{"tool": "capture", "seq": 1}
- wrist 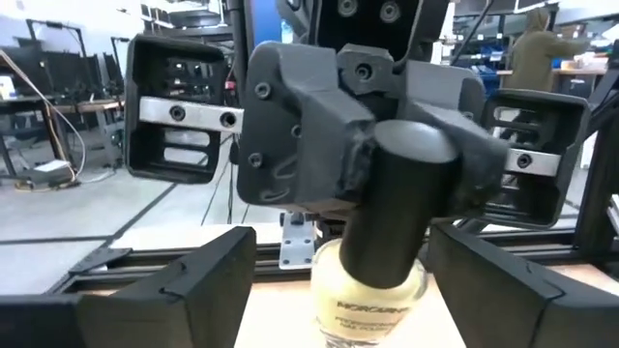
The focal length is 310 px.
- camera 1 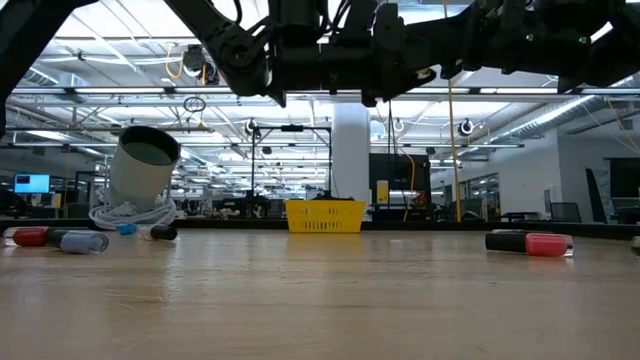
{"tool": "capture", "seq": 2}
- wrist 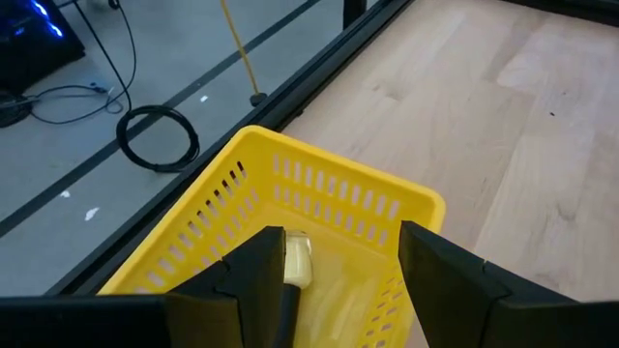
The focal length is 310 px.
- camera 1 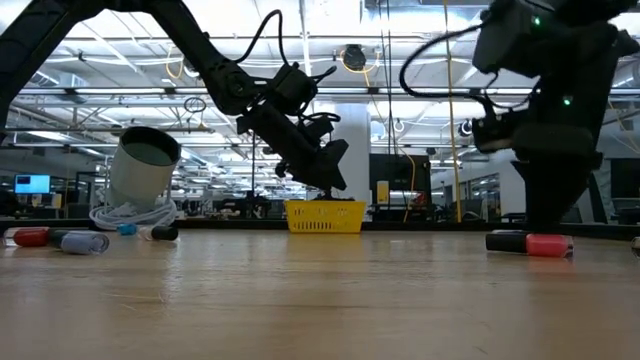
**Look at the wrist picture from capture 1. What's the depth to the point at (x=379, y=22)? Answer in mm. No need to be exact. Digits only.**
138

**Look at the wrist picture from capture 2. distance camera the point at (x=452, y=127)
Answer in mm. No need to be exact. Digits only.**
246

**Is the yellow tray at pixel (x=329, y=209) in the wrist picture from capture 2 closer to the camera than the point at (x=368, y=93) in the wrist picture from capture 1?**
no

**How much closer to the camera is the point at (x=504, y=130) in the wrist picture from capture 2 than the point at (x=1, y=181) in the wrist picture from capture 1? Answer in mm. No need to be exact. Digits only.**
3359

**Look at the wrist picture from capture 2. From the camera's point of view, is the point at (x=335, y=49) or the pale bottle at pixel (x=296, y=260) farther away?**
point at (x=335, y=49)

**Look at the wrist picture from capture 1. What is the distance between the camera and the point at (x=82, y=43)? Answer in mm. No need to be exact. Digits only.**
4160

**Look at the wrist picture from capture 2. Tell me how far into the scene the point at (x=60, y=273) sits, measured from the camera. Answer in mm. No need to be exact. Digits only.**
1050

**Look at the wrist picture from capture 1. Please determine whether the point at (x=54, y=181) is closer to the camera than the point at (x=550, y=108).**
no

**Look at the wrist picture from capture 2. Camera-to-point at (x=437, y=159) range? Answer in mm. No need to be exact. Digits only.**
229

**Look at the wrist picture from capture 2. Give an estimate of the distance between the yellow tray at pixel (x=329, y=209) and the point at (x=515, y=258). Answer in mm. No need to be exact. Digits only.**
114

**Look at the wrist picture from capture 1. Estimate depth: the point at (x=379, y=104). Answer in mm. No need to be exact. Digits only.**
131

